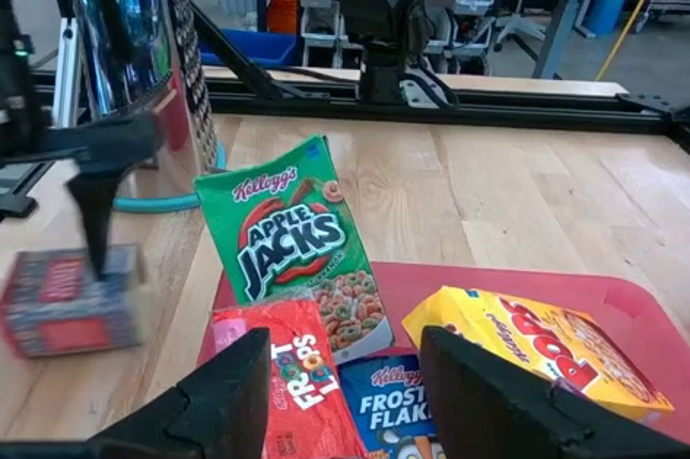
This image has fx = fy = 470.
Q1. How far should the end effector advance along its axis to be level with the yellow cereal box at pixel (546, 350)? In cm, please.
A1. ~10.6 centimetres

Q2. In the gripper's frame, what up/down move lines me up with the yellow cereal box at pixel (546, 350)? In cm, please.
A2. down 6.5 centimetres

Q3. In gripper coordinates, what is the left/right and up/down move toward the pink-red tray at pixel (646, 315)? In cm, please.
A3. right 18.9 centimetres and down 6.6 centimetres

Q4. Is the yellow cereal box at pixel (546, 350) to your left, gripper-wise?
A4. no

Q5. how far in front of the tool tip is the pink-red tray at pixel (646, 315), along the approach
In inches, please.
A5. ~5.8 inches

